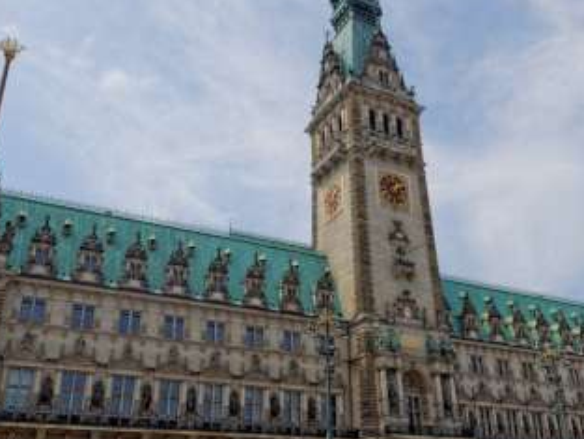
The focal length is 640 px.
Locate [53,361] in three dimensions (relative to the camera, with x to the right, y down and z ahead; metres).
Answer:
(-17.76, 10.56, 47.85)

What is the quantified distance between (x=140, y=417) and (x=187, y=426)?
3590 millimetres

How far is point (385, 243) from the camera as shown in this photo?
65.5 m

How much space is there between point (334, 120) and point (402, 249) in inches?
705

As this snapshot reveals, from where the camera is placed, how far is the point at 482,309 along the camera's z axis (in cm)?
7720

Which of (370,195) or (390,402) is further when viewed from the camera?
(370,195)

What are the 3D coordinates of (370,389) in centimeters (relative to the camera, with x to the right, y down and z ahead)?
(699, 1510, 5689)

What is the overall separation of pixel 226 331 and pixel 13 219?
20.1m

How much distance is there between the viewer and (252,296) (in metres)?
58.3

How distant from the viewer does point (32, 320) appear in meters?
48.7

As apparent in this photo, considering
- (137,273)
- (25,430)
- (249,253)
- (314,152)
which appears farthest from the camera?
(314,152)

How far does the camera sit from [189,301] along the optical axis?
179 ft

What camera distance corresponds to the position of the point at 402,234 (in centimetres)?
6690

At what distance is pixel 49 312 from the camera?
162ft

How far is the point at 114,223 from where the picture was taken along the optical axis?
5900 cm

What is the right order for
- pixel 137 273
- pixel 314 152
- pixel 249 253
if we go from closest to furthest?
pixel 137 273 → pixel 249 253 → pixel 314 152

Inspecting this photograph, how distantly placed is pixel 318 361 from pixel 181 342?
512 inches

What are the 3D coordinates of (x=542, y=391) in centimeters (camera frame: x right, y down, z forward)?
(2857, 1960, 7286)

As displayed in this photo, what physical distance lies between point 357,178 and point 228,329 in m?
21.6

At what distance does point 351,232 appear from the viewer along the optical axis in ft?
212

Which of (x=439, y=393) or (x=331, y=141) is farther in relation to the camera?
(x=331, y=141)

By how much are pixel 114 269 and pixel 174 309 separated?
607 centimetres
